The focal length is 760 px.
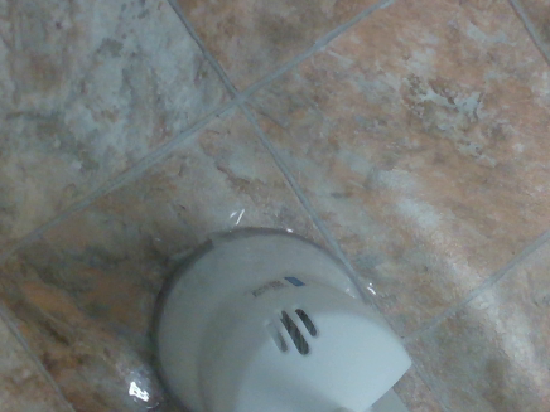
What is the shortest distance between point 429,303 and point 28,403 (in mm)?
208

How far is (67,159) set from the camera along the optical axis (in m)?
0.36

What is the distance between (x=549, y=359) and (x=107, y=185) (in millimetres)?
256

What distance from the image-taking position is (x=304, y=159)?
0.39 metres

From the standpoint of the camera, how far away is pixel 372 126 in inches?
15.65

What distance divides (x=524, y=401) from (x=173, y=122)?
0.24 metres

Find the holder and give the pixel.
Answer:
(257, 349)

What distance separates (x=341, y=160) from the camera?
0.40m

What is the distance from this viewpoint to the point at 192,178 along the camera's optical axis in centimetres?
37.8

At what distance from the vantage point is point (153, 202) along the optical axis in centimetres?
37.5

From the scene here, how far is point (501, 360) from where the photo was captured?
0.42 metres

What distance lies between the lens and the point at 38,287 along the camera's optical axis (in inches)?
14.41

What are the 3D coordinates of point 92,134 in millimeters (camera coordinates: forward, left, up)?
(366, 88, 35)

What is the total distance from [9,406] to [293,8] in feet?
0.78

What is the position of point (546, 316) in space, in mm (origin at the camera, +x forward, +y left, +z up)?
(426, -148, -60)
